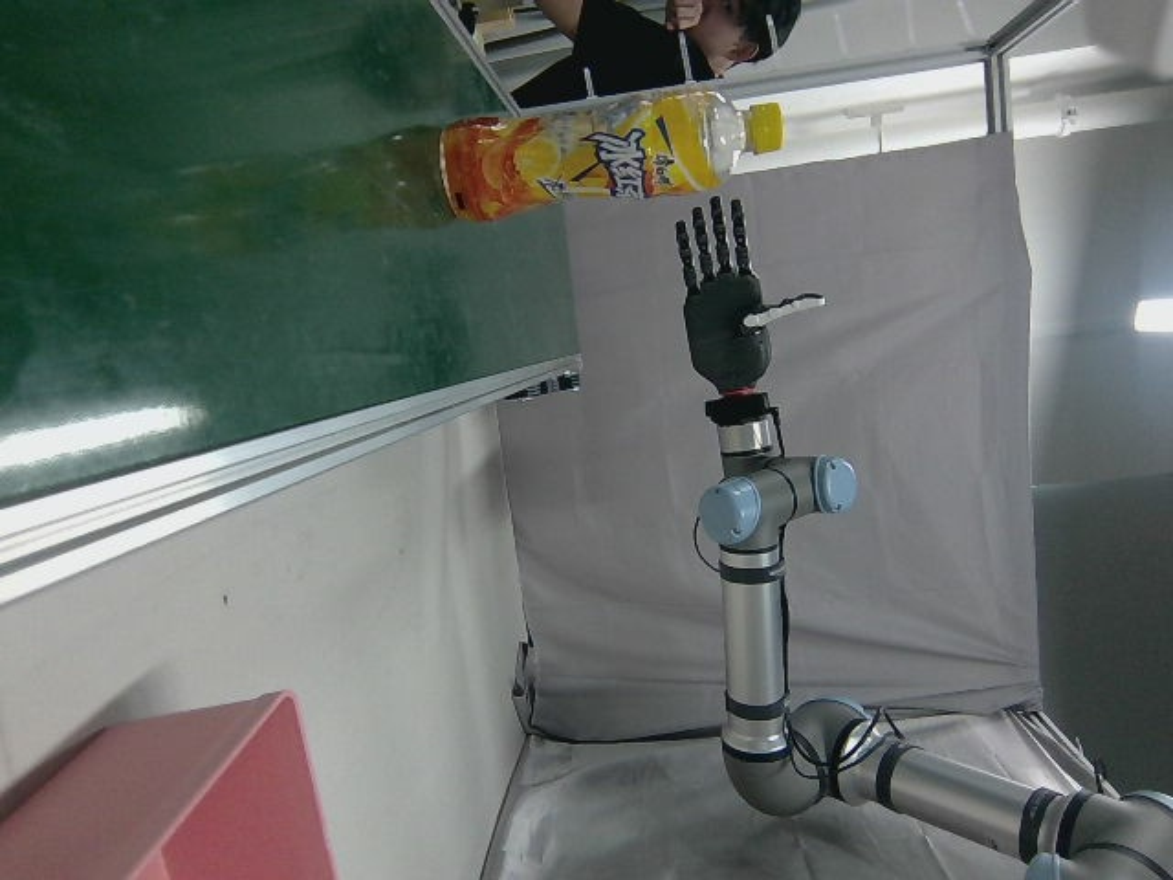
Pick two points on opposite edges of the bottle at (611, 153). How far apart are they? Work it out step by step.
Physical span: about 6.0 cm
Edge pixels: (605, 102), (617, 197)
Span in the image = sqrt((617 - 605)^2 + (197 - 102)^2) = 96 px
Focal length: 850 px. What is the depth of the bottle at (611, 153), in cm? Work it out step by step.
Distance = focal length * physical span / span in the image = 850 * 6.0 / 96 = 53.1 cm
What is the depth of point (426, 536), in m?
1.068
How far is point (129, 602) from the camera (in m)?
0.505
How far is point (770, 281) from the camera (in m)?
1.459
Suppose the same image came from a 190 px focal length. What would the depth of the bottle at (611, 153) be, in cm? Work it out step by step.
Distance = focal length * physical span / span in the image = 190 * 6.0 / 96 = 11.9 cm
